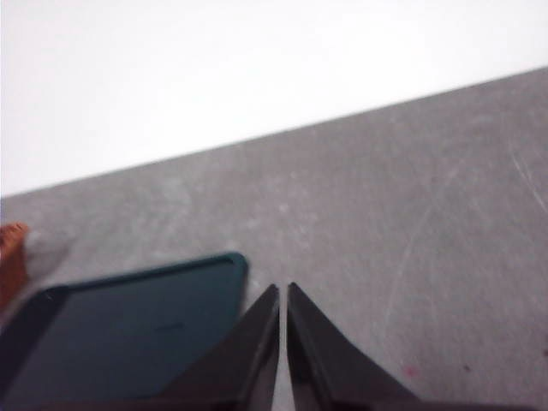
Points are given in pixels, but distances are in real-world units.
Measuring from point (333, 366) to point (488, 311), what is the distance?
26.6cm

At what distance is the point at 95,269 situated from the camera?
1.586ft

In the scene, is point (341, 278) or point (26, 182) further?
point (26, 182)

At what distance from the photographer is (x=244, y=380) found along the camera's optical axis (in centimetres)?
7.2

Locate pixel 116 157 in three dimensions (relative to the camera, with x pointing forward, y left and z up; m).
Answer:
(0.768, 0.327, 0.094)

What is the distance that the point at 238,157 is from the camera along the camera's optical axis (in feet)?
2.25

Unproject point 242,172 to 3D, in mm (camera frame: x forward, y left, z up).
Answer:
(626, 62, 52)

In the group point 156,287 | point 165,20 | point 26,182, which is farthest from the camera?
point 26,182

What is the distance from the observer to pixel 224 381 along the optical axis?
0.07 meters

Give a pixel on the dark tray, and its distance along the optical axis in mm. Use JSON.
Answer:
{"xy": [128, 333], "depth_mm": 366}

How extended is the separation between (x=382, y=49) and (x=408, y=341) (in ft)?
1.73

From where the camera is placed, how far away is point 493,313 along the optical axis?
0.29 metres

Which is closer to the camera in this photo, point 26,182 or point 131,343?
point 131,343

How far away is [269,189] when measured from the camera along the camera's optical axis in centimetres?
55.0

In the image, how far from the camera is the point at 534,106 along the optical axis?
0.56m

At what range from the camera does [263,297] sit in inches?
4.36

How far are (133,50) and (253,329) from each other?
2.251 feet

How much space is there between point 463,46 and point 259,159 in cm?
39.5
